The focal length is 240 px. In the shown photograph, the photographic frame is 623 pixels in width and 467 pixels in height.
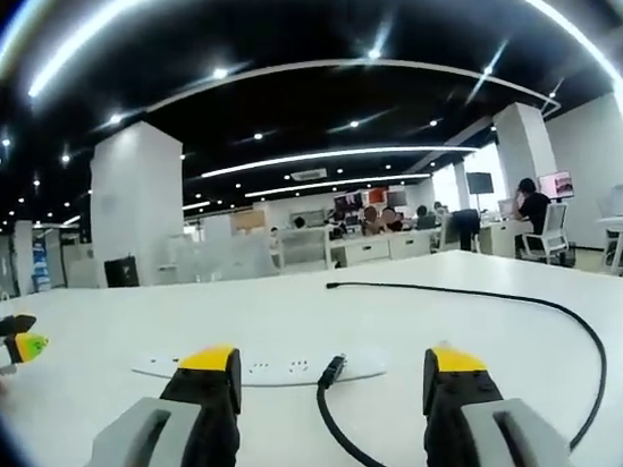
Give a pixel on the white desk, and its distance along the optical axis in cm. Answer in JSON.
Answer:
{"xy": [134, 321], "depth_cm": 40.1}

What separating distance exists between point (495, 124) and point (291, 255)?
4167mm

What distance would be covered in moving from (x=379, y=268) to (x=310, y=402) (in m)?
0.622

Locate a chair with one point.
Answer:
[548,236]

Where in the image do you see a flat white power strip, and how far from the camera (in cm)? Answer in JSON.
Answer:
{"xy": [261, 368], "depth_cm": 22.8}

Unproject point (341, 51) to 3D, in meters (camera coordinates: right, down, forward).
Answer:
(0.295, -2.132, 2.199)

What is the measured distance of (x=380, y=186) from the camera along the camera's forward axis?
5.552 metres

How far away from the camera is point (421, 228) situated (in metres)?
2.909

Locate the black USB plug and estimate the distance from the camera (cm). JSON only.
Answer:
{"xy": [329, 374], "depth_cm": 17.9}

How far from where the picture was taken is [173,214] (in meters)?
2.905

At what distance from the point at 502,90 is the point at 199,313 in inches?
183.58

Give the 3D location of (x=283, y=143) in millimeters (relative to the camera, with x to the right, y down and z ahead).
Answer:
(-598, -1832, 4634)

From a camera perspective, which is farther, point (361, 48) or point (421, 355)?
point (361, 48)

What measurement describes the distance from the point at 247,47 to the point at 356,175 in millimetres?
3810

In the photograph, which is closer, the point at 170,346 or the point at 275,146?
the point at 170,346

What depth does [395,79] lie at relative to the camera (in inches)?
111.44

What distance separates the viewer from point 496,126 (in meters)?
3.013

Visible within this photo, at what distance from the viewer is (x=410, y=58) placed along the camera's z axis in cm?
223.1

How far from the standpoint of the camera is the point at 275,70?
214.1cm

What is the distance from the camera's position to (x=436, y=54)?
208.3 cm

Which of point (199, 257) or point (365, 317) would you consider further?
point (199, 257)
